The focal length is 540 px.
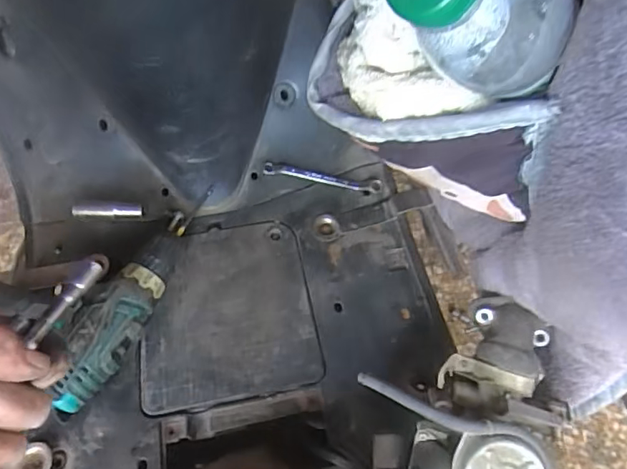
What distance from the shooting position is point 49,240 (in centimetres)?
61.2

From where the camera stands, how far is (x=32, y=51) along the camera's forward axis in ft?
1.859

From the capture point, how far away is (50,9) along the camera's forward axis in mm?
505

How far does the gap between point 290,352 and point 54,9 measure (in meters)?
0.388

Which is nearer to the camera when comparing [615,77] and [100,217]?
[615,77]

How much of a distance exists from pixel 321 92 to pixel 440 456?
0.261m

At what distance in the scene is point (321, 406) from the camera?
500mm

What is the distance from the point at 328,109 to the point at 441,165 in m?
0.078

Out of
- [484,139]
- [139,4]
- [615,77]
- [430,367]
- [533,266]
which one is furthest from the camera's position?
[430,367]

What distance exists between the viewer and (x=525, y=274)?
0.362 metres

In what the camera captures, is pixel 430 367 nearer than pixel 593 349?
No

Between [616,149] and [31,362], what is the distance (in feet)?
0.950

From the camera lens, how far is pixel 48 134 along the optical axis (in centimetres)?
61.1

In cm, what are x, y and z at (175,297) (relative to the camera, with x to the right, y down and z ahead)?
(-14.2, 6.4, 55.6)

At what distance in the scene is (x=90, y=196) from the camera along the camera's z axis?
2.055 ft

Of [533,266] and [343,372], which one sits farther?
[343,372]

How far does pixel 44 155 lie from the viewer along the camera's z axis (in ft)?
2.018

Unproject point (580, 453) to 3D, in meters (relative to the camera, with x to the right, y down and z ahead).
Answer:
(0.386, 0.317, 0.786)

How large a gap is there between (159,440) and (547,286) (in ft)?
1.152

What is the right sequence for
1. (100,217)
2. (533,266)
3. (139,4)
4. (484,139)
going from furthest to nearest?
1. (100,217)
2. (139,4)
3. (533,266)
4. (484,139)

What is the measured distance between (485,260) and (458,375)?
9.5 centimetres

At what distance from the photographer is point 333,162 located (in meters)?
0.660

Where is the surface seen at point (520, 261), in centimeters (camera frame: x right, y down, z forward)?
(13.7, 1.8, 36.0)
